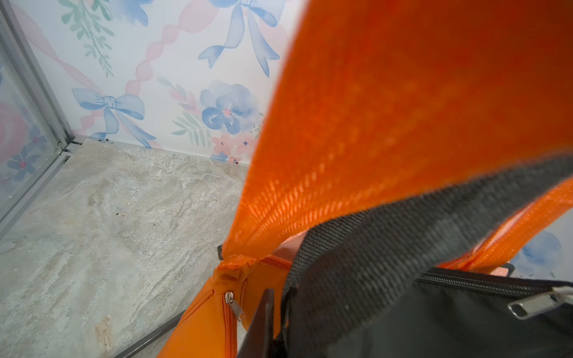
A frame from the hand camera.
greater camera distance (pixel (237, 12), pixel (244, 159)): pixel (244, 159)
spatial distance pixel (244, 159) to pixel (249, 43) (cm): 30.4
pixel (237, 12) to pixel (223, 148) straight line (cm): 31.5
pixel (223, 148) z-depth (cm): 60.1
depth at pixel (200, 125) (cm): 54.4
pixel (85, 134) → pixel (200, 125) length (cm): 29.7
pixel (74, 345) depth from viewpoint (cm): 29.1
